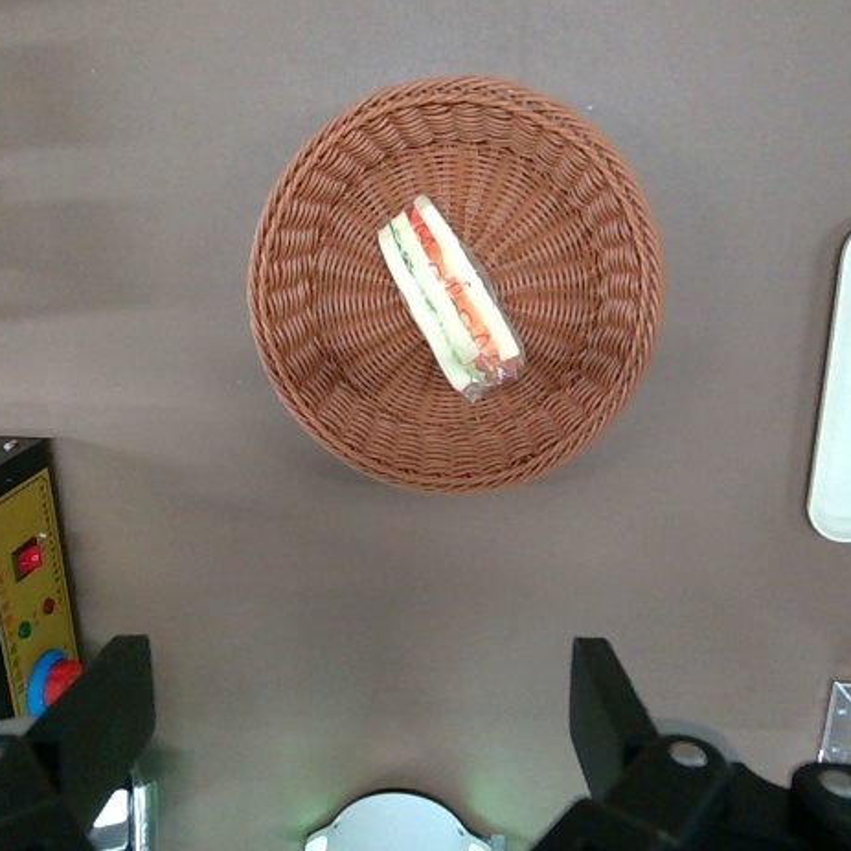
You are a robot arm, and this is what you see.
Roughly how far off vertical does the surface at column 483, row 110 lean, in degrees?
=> 27
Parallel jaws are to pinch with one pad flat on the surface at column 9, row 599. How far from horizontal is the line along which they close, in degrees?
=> 1
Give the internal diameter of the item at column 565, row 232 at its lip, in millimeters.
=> 274
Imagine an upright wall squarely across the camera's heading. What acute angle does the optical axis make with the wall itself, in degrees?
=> 18
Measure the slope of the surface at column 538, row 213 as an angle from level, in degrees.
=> 6
